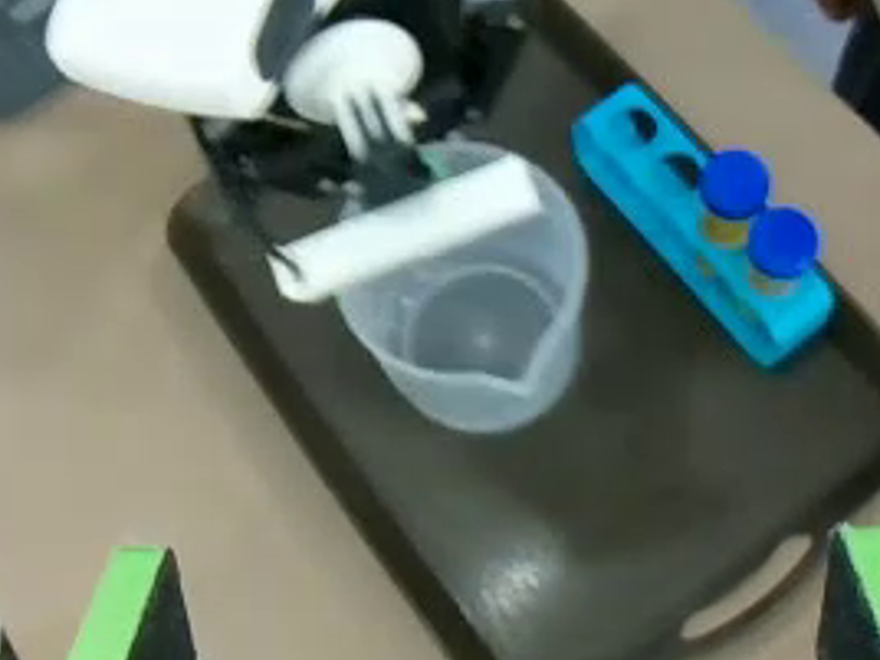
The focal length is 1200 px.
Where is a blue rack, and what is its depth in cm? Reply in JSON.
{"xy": [635, 152], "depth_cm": 65.5}
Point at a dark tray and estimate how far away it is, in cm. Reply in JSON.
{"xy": [563, 546], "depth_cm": 62.0}
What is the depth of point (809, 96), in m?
0.713
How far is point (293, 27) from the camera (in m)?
0.309
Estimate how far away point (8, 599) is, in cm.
65.4
